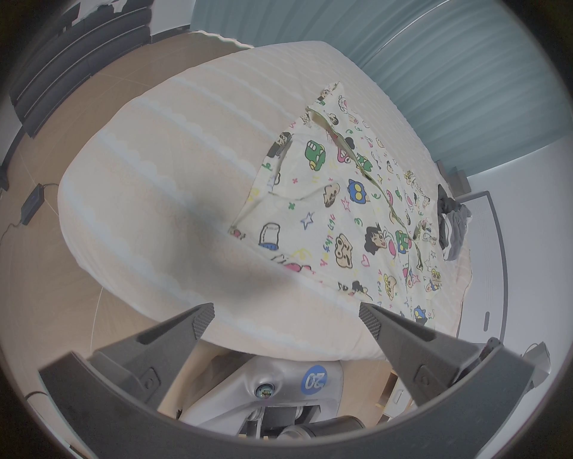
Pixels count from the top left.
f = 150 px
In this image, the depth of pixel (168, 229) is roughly 0.13 m.
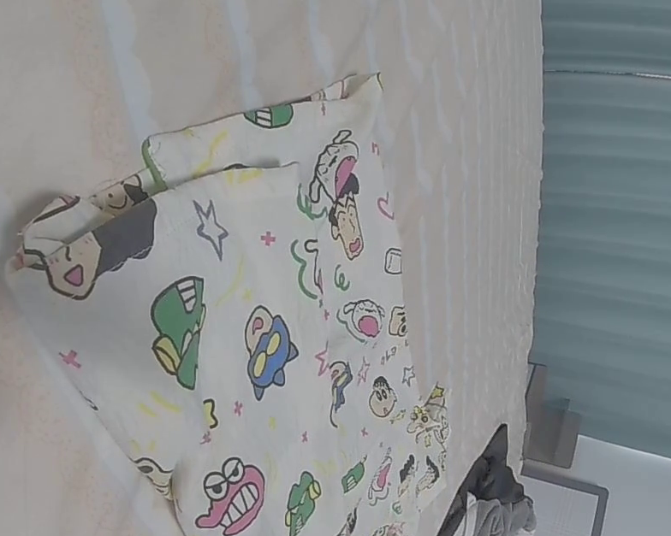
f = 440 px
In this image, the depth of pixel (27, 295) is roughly 0.13 m.
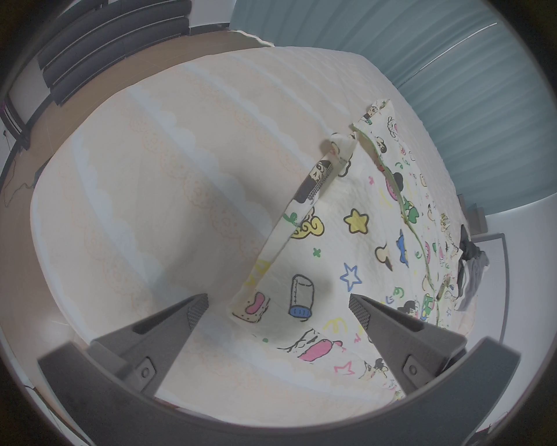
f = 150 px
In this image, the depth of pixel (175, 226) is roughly 0.09 m.
